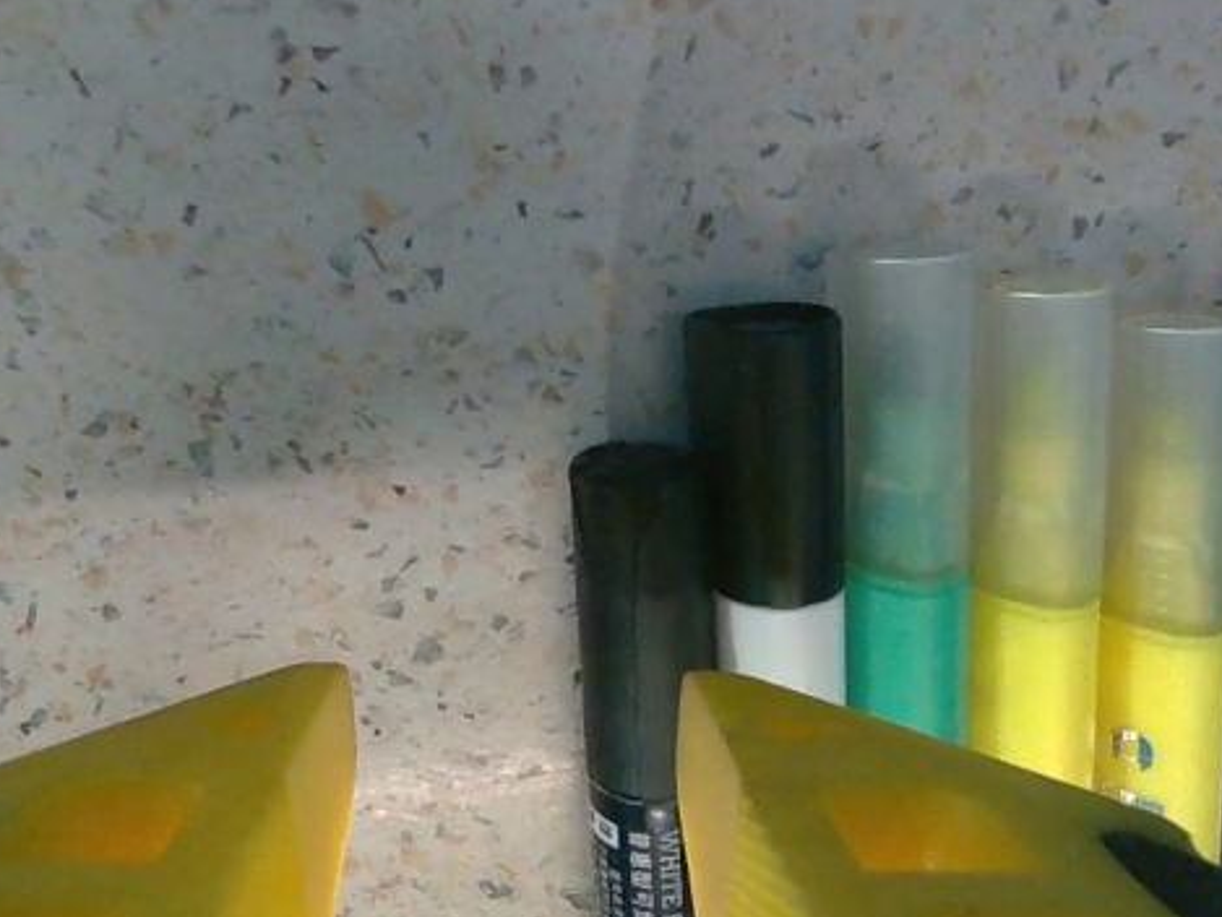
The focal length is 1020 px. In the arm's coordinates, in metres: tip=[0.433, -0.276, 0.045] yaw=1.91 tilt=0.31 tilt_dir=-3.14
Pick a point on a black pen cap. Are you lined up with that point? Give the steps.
Black pen cap: at (639, 600)
Where the gripper would land: (490, 593)
Error right in the image ≈ 0.015 m
Error up in the image ≈ 0.004 m
Image right, in the arm's axes = (cos(yaw), sin(yaw)) = (cos(1.91), sin(1.91)) = (-0.333, 0.943)
Image up, in the arm's axes = (-sin(yaw), cos(yaw)) = (-0.943, -0.333)
Move = error right × image right + error up × image up = 0.015 × (-0.333, 0.943) + 0.004 × (-0.943, -0.333) = (-0.009, 0.013) m
New position = tip + move = (0.433, -0.276) + (-0.009, 0.013) = (0.424, -0.263) m
Distance to move = √((-0.009)² + 0.013²) = 0.016 m
Lined up (within 0.02 m)? 0.016 < 0.02, so yes
